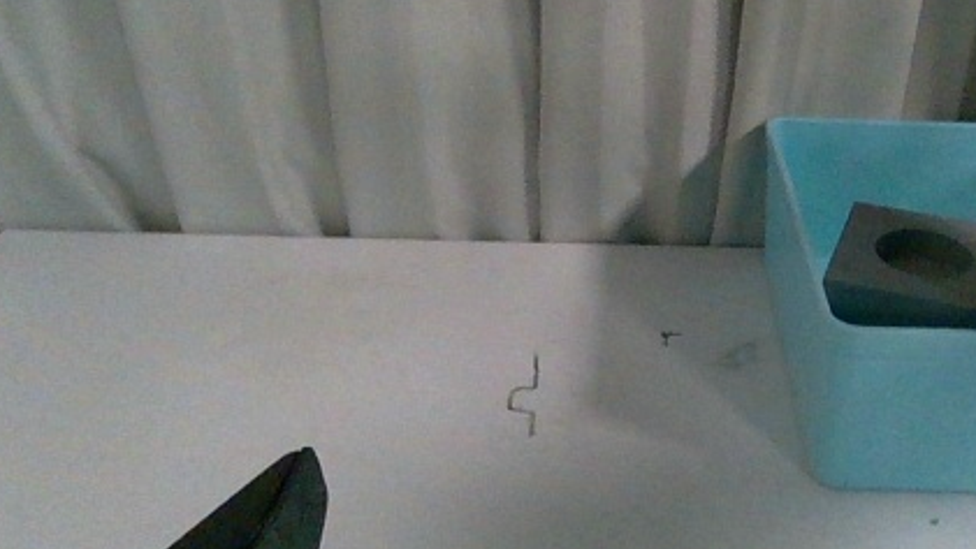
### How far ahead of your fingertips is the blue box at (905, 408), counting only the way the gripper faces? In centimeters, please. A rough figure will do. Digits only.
25

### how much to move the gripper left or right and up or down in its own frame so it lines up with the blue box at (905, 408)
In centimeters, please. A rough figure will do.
right 13 / down 20

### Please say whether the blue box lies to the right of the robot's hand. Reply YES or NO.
YES

